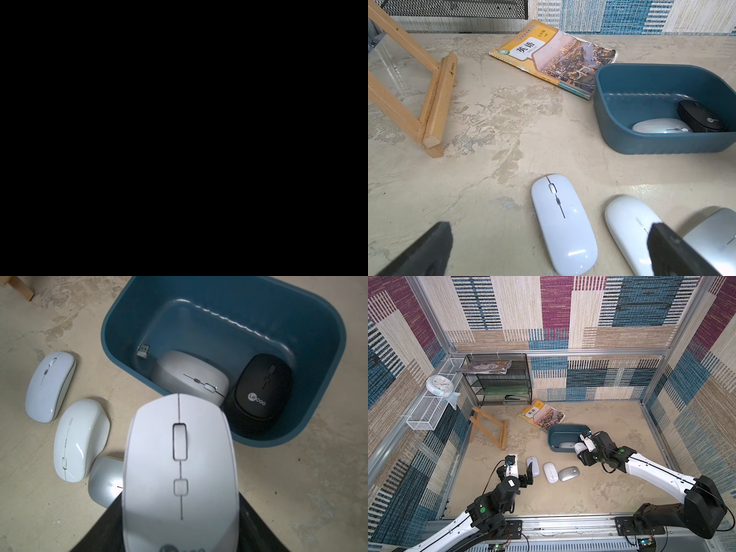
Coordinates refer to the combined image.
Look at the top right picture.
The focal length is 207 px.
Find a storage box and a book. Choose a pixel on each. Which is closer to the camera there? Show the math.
Storage box: at (672, 144), depth ~ 31.2 cm
Book: at (554, 58), depth ~ 47.6 cm
Depths: 31.2 < 47.6
Answer: storage box
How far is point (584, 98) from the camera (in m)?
0.411
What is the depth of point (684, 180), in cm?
30.7
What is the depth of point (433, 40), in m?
0.523
